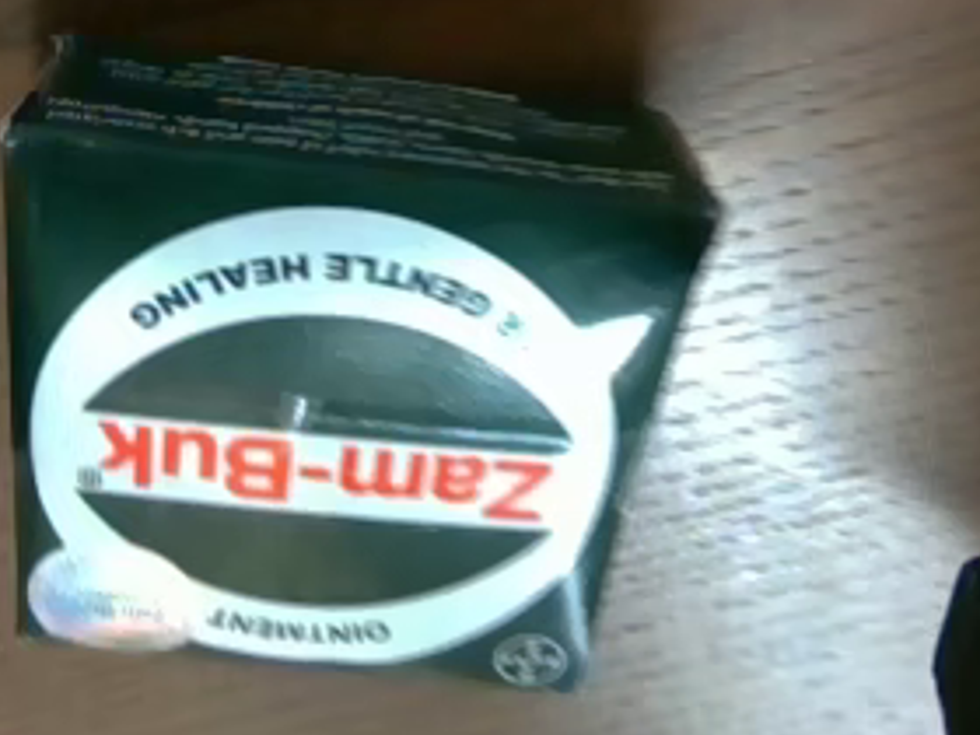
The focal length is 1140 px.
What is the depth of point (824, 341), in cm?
13.6
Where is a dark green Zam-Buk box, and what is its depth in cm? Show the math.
Position in the image: (351, 271)
Opposite edges: (11, 333), (647, 411)
Apparent size = √((647 - 11)² + (411 - 333)²) = 641 px
Actual size ≈ 5.9 cm
Distance from the camera = focal length × actual size / apparent size = 1140 × 5.9 / 641 = 10.5 cm
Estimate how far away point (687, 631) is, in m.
0.159
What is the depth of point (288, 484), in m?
0.110
